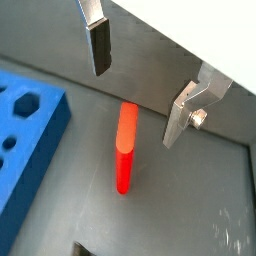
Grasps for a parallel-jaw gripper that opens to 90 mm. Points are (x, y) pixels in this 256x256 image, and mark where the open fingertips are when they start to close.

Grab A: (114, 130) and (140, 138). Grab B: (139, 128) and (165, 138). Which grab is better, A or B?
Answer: A

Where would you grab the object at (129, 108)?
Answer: [[109, 141], [142, 148]]

